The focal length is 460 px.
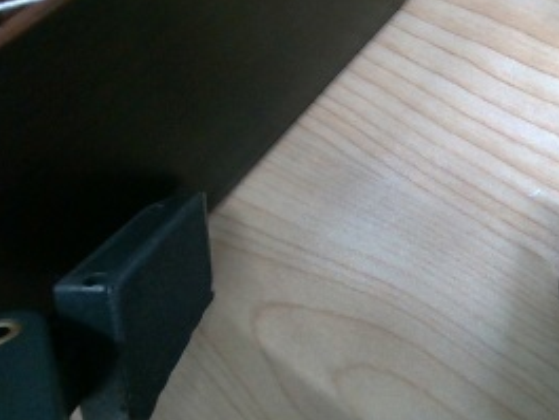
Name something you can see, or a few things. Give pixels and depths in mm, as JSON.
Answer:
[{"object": "tray wall", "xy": [108, 85], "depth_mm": 69}]

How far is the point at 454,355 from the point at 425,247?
0.080 feet

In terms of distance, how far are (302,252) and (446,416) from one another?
4.5 centimetres

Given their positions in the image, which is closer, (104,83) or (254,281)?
(104,83)

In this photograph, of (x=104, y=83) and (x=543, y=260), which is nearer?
(x=104, y=83)

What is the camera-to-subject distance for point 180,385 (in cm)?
9.6

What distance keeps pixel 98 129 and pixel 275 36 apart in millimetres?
42

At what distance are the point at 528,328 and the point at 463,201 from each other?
0.105 feet

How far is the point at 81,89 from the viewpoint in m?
0.07

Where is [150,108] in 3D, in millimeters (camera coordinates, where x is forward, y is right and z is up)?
(78, -21, 16)

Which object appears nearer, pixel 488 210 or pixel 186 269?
pixel 186 269

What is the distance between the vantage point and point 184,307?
0.248 feet

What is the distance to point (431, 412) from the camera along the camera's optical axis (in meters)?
0.09

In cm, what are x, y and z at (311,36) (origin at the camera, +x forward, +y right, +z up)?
(10.5, 0.8, 4.0)

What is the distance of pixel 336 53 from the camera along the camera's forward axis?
0.12 metres

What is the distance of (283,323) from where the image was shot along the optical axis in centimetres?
9.9

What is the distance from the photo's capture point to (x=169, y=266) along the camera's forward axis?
0.231 ft

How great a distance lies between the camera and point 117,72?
0.07 m
